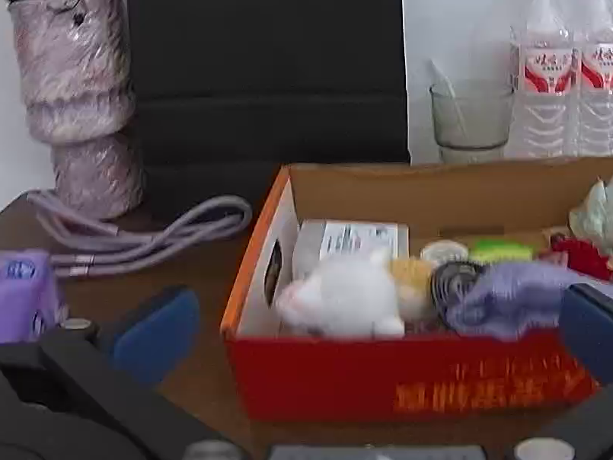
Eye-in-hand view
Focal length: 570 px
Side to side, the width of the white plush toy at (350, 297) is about 1.6 inches.
